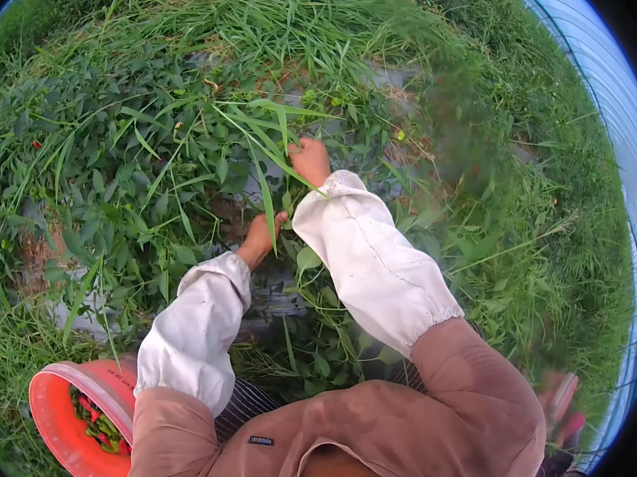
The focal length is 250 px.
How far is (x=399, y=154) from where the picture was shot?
70.1cm

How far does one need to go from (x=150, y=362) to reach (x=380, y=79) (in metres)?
0.990

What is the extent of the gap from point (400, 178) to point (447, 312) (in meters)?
0.406

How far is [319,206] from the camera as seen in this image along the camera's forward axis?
408 mm

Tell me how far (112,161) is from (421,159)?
2.655 feet

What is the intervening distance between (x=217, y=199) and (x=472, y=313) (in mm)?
704

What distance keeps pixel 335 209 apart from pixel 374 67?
70.6 cm

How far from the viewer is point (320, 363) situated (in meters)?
0.368

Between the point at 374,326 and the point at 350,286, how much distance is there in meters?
0.075

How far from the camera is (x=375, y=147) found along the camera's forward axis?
0.634m

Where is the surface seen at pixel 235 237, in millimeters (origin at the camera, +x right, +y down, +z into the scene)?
(-199, -3, 563)

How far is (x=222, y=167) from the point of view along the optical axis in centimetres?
37.2

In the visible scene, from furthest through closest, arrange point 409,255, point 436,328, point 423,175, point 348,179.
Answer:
point 423,175, point 348,179, point 409,255, point 436,328

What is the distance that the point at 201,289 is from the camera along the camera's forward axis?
0.313 meters

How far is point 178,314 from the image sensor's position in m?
0.276

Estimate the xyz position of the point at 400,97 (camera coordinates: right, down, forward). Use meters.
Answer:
(0.310, -0.510, 0.753)

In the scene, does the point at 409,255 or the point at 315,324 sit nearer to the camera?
the point at 409,255

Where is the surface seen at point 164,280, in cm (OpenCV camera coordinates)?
(-23.8, 6.5, 32.2)

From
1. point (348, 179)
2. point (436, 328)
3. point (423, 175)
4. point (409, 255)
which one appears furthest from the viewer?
point (423, 175)

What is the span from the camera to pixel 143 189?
13.43 inches

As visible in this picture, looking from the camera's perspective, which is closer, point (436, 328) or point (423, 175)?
point (436, 328)

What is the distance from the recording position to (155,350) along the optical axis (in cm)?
22.6

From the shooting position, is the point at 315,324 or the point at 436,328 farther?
the point at 315,324
